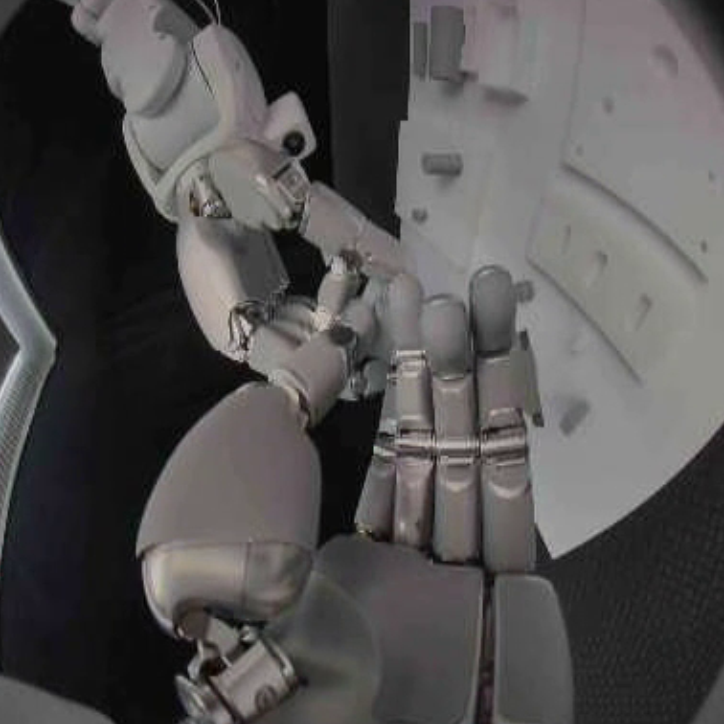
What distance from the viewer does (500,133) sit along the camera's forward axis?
169 mm

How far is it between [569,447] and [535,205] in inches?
6.14

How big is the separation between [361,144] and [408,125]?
19.0 centimetres

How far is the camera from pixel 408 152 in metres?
0.277

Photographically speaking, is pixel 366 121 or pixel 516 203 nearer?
pixel 516 203

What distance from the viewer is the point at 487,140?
184 millimetres

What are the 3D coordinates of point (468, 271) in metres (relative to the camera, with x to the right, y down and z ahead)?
(0.112, -0.078, 0.256)

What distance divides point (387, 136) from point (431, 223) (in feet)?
0.519

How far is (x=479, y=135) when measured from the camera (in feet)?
0.622

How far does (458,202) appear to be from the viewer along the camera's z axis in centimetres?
22.9

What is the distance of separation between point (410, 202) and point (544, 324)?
0.658 feet

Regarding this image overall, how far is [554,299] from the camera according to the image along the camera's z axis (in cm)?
16.7

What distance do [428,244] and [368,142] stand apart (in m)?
0.214

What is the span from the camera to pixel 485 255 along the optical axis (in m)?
0.227

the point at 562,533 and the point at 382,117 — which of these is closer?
the point at 562,533

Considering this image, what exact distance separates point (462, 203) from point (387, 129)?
7.54 inches

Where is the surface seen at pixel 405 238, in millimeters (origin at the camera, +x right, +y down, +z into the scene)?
(64, -147, 366)

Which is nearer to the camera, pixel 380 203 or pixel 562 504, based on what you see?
pixel 562 504

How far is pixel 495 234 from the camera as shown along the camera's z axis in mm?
209

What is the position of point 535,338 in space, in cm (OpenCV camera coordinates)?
(14.9, -1.9, 19.5)

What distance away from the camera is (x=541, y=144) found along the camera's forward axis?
14.1 centimetres

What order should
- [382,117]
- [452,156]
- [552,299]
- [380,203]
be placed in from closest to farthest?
[552,299]
[452,156]
[382,117]
[380,203]

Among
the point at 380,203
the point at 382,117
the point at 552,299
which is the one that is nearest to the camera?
the point at 552,299
